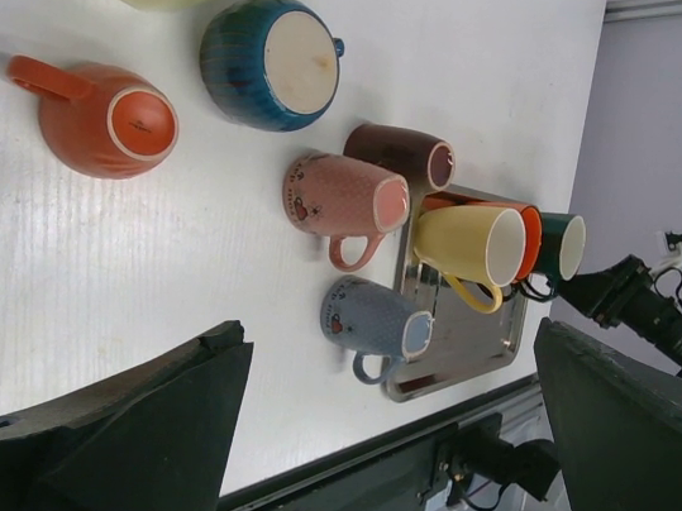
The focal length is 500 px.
Q: Is the gripper to the right of the pink flowered mug at pixel [339, 197]? Answer yes or no.
A: Yes
Q: Which side of the brown mug at pixel [410, 153] is the blue cup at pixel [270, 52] on in the image, left or right?
A: Left
Q: Based on the image, should the gripper go left or right to approach the orange mug at pixel [109, 124]?
A: Left
